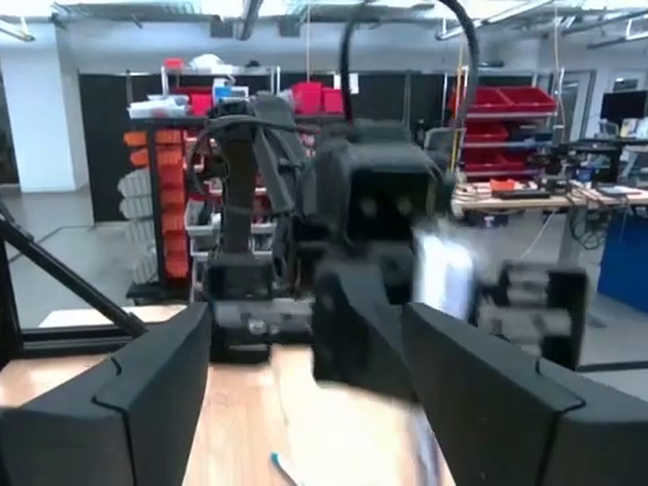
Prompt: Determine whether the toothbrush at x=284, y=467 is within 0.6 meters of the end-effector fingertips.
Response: Yes.

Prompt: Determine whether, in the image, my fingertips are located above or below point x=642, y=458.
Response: Above.

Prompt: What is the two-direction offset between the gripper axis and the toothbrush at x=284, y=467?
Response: Right by 0.011 meters; down by 0.338 meters.

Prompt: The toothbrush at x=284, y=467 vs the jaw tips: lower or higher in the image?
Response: Lower.

